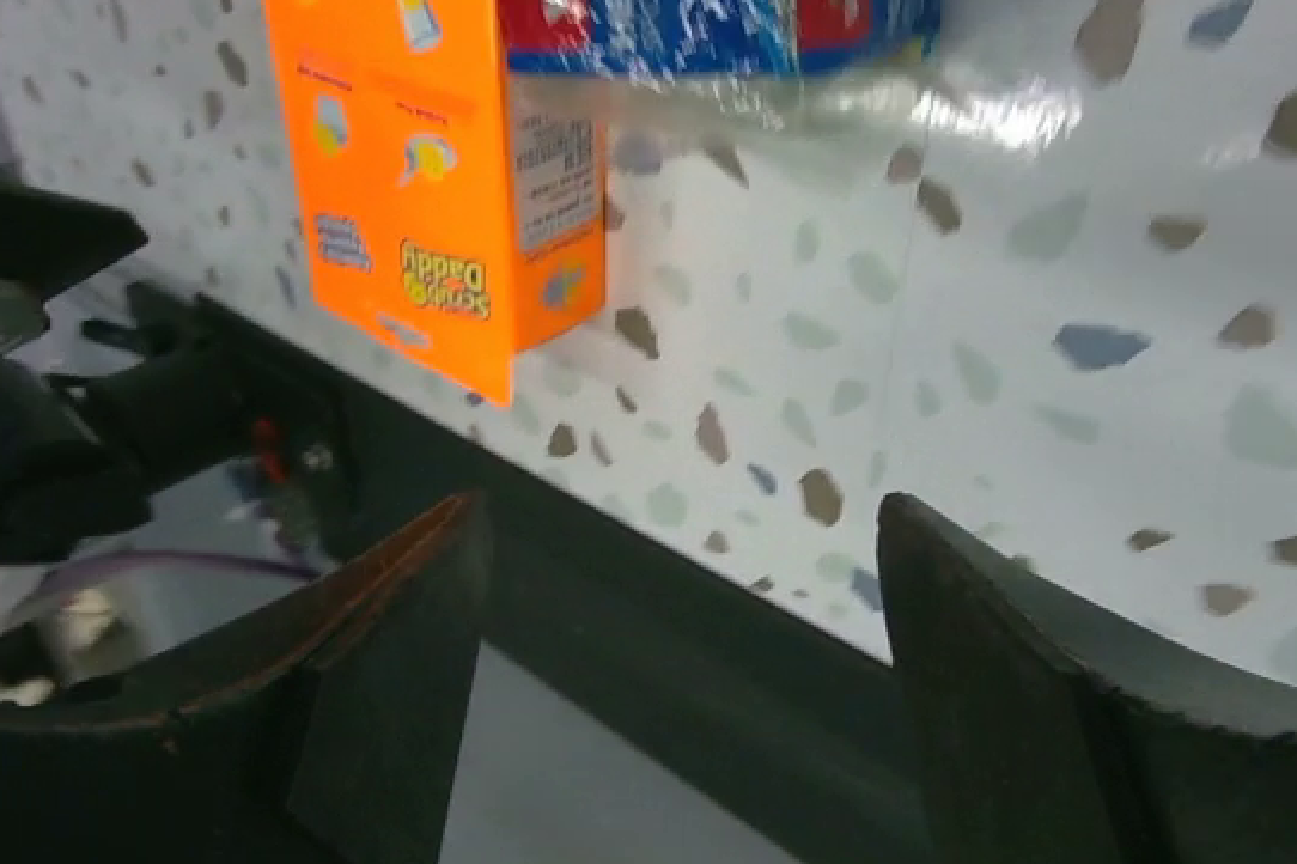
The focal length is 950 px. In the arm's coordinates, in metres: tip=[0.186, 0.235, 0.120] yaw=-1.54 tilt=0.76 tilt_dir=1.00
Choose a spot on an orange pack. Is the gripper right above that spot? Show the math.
Orange pack: pixel (451, 202)
Where the gripper would land: (969, 312)
Offset right in the image ~ -0.134 m
Offset up in the image ~ 0.013 m
Image right, in the arm's axes = (cos(yaw), sin(yaw)) = (cos(-1.54), sin(-1.54)) = (0.031, -1.000)
Image up, in the arm's axes = (-sin(yaw), cos(yaw)) = (1.000, 0.031)
Move = offset right * image right + offset up * image up = -0.134 * (0.031, -1.000) + 0.013 * (1.000, 0.031) = (0.009, 0.134) m
Goal = tip + move = (0.186, 0.235) + (0.009, 0.134) = (0.195, 0.369) m
Distance to move = sqrt(0.009**2 + 0.134**2) = 0.134 m
Lined up (within 0.02 m)? 0.134 >= 0.02, so no
